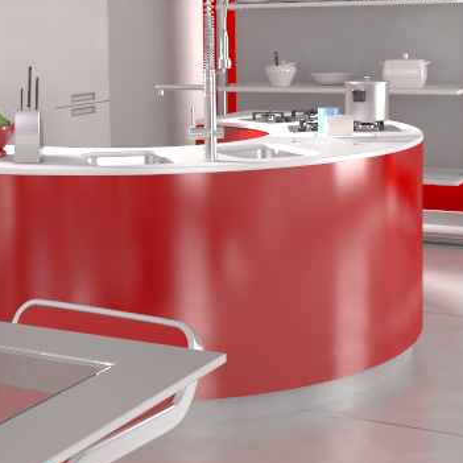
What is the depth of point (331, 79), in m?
7.20
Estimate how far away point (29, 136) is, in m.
4.04
